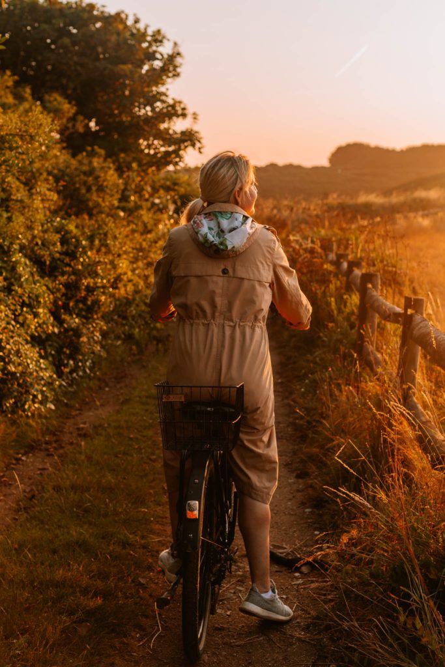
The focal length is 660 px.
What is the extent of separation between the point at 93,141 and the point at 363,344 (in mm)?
9571

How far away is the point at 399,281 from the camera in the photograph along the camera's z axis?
29.9 feet

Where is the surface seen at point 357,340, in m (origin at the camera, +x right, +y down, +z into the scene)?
(1.52, 0.08, 7.43)

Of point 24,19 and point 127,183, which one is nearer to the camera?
point 127,183

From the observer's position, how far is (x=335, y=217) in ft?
61.8

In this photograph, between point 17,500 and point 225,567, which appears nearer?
point 225,567

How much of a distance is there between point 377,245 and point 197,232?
8.98m

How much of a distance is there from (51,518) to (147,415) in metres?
2.63

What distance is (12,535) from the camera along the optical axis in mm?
4504

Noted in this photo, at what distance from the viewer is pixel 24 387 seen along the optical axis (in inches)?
245

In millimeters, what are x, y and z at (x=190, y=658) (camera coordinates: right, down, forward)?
(-153, 1552, 3158)

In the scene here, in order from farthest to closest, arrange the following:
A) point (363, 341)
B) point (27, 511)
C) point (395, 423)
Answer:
point (363, 341) → point (27, 511) → point (395, 423)

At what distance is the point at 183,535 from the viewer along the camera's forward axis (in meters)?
2.86

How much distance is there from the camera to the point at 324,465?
5.50 meters

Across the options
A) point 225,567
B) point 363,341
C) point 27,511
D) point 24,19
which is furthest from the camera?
point 24,19

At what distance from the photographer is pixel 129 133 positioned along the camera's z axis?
47.8 feet

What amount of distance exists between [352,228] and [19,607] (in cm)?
1272

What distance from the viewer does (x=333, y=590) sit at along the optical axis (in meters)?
3.72

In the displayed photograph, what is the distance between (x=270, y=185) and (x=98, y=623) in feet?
230

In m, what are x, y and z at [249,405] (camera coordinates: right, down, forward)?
(0.12, 0.33, 3.07)

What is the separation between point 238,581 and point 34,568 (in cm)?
127

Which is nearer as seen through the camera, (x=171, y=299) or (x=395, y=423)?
(x=171, y=299)

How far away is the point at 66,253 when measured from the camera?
7746mm
